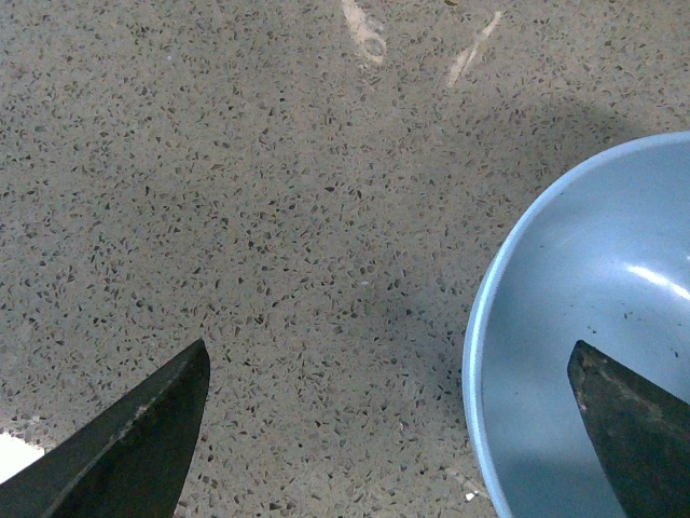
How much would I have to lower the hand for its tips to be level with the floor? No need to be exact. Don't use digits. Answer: Fifty-five millimetres
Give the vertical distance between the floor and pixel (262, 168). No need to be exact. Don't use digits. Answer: Zero millimetres
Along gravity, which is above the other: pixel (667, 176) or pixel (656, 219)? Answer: Pixel (667, 176)
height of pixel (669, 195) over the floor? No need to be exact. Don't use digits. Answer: Thirty-four millimetres
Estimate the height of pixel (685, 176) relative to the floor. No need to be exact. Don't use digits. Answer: Forty-four millimetres
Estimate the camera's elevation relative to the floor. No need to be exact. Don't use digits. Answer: One hundred fifty-nine millimetres
